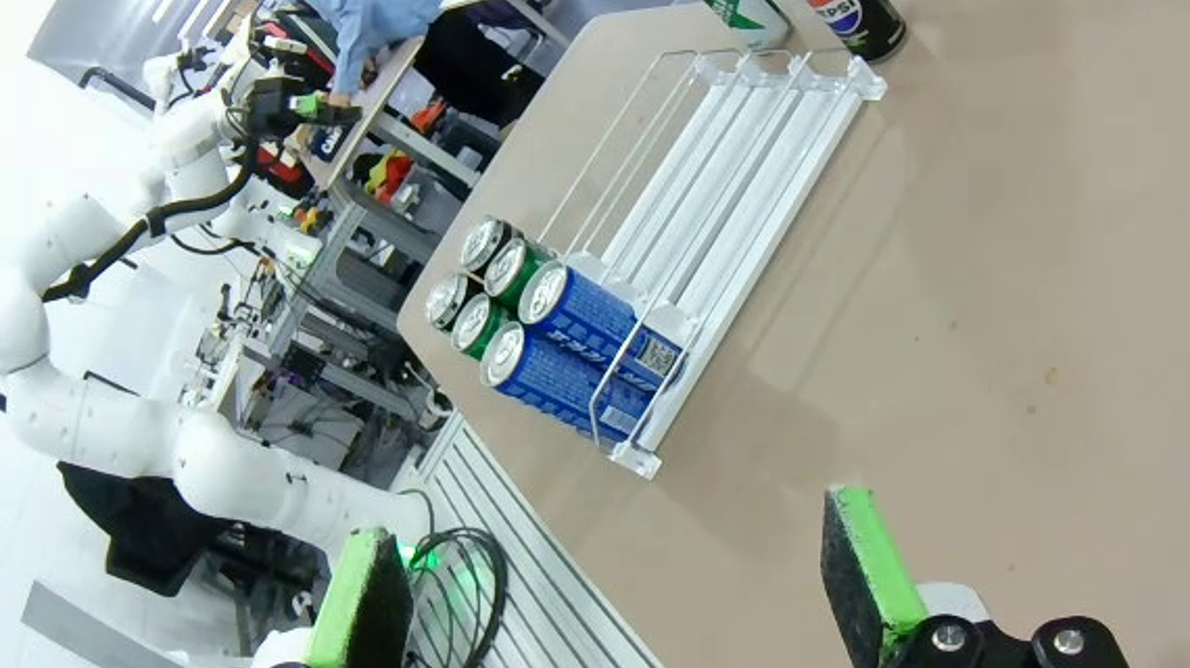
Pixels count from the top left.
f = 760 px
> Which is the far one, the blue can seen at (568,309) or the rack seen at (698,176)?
The rack
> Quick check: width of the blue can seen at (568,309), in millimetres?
51 mm
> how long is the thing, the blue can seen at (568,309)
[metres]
0.131 m
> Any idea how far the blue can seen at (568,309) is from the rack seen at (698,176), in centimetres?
25.4 cm
